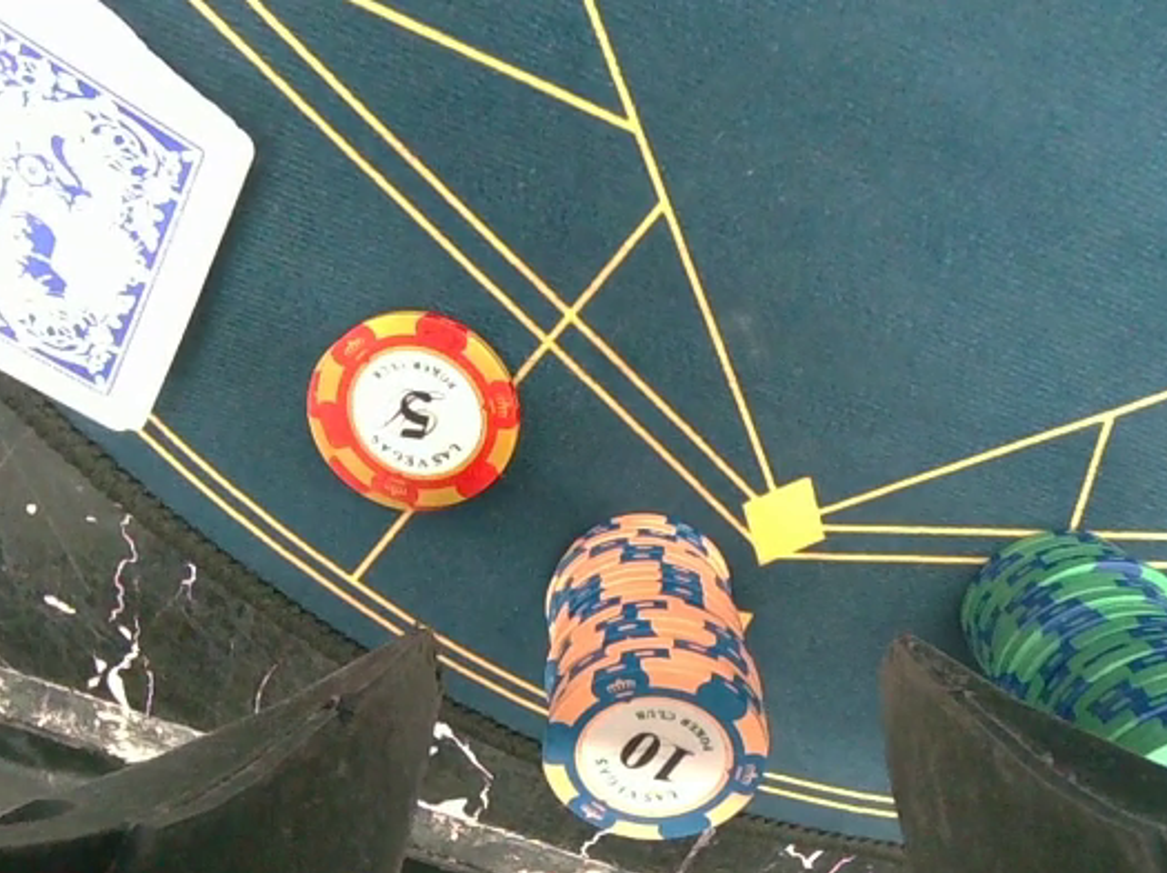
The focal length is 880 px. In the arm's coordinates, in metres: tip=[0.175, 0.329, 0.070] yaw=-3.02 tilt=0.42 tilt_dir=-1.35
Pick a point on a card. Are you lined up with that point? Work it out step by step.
Card: pixel (96, 172)
Going straight down, the gripper lands at: (654, 657)
Gap right in the image ≈ -0.097 m
Gap up in the image ≈ 0.075 m
Image right, in the arm's axes = (cos(yaw), sin(yaw)) = (cos(-3.02), sin(-3.02)) = (-0.993, -0.121)
Image up, in the arm's axes = (-sin(yaw), cos(yaw)) = (0.121, -0.993)
Move = gap right × image right + gap up × image up = -0.097 × (-0.993, -0.121) + 0.075 × (0.121, -0.993) = (0.105, -0.063) m
Target = tip + move = (0.175, 0.329) + (0.105, -0.063) = (0.280, 0.266) m
Length of the move = √(0.105² + (-0.063)²) = 0.122 m
Lined up (within 0.02 m)? 0.122 ≥ 0.02, so no
